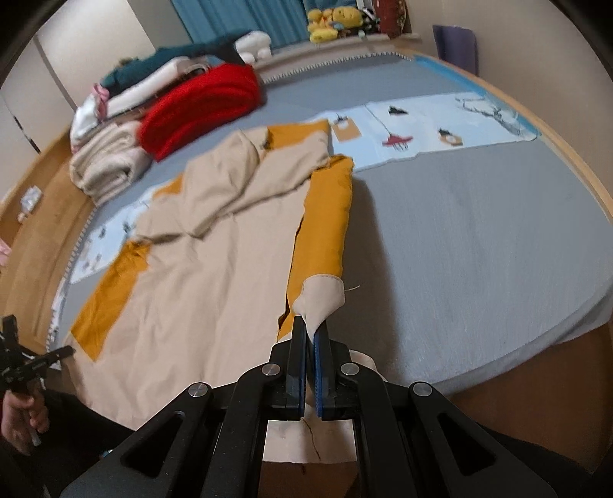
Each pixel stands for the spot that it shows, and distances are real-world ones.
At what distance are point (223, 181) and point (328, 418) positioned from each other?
0.52m

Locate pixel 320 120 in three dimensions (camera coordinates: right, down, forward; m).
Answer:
(0.039, -0.394, 0.581)

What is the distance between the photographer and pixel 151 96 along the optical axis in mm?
697

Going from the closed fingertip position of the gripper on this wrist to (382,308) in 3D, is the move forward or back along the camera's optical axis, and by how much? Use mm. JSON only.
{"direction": "forward", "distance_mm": 159}

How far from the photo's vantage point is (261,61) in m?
0.98

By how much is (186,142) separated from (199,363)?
0.95 m

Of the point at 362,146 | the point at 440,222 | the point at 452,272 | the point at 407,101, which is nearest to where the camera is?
the point at 452,272

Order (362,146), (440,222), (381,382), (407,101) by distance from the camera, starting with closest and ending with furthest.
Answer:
(381,382) → (440,222) → (362,146) → (407,101)

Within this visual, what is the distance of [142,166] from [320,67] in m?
1.07

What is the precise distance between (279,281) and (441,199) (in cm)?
30.0

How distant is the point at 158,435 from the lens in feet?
0.14

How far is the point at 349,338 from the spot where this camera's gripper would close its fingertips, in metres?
0.17

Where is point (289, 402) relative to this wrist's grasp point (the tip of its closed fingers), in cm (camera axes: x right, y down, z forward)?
(-0.7, 1.0, -6.3)

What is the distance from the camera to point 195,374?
0.993 feet

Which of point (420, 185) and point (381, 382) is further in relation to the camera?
point (420, 185)

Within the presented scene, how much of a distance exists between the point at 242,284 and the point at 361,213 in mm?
224

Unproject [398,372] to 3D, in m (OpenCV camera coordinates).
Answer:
(0.108, 0.133, 0.242)

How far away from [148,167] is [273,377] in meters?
1.25

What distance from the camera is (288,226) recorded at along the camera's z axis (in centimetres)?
39.9

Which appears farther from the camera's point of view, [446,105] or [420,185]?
[446,105]

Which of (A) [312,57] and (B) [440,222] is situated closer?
(B) [440,222]

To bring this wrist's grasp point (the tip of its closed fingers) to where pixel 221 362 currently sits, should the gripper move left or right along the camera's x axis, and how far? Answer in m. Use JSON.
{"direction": "left", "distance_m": 0.126}

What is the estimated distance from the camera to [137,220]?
1.890 ft

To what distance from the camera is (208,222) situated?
18.62 inches

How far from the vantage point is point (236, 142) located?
57.2 centimetres

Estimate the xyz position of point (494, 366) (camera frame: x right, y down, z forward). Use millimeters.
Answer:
(228, 131, 198)

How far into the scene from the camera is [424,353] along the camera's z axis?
24.2cm
